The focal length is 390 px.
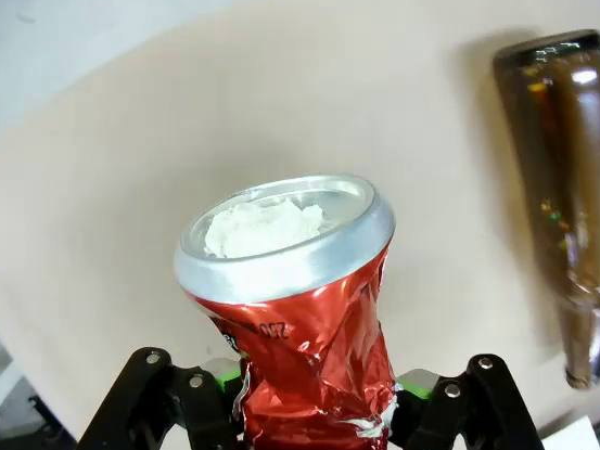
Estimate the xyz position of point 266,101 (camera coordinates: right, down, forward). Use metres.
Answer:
(-0.013, -0.049, 0.151)

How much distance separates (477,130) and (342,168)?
2.50 inches

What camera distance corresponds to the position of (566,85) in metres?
0.108

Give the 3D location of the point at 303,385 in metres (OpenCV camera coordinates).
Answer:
(0.001, 0.040, 0.092)

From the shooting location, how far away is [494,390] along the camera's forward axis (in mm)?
98

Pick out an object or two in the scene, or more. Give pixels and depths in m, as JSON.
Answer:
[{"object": "crushed red can", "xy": [301, 342], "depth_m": 0.089}]

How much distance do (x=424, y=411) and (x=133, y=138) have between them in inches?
5.78

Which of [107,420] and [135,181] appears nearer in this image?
[107,420]

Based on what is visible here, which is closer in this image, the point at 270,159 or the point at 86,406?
the point at 270,159

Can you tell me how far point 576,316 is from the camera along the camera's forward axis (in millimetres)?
154

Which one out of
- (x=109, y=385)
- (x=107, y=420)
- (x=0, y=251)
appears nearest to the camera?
(x=107, y=420)

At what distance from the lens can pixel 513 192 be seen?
168mm

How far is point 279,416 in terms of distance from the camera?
9.2 centimetres

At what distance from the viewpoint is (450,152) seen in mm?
161

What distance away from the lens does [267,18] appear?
140mm

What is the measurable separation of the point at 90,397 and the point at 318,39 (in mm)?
228

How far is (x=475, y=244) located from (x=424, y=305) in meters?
0.039

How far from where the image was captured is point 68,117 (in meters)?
0.148
